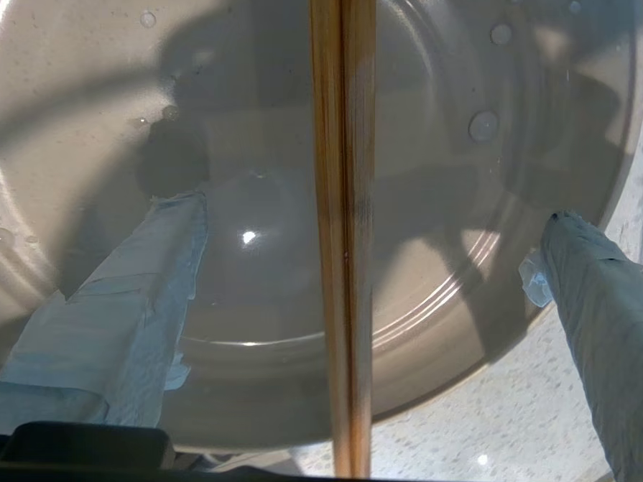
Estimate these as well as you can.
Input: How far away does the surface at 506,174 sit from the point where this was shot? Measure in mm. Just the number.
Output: 152
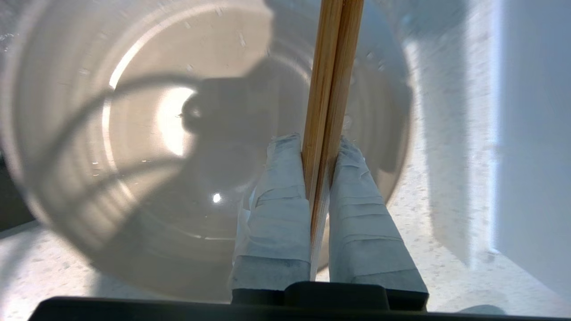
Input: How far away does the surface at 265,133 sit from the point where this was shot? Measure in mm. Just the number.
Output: 180
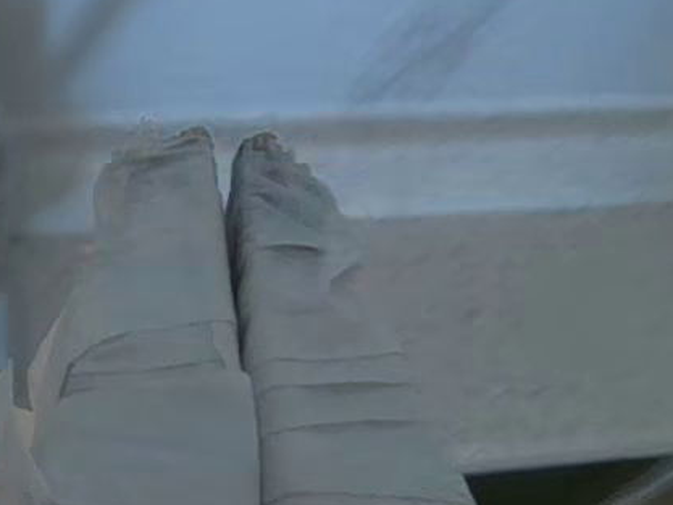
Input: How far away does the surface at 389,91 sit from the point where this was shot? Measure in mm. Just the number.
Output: 339
